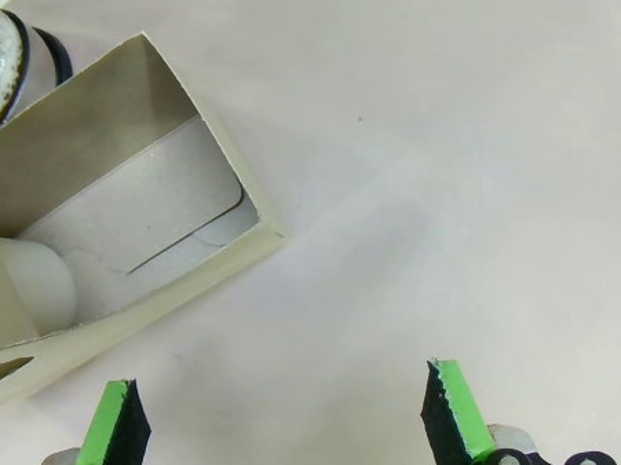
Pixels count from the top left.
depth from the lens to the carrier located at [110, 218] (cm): 25.2
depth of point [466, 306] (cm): 23.5
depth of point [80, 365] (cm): 24.4
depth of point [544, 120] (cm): 24.3
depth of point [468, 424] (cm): 10.1
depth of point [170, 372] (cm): 24.1
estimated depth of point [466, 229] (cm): 23.9
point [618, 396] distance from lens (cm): 22.3
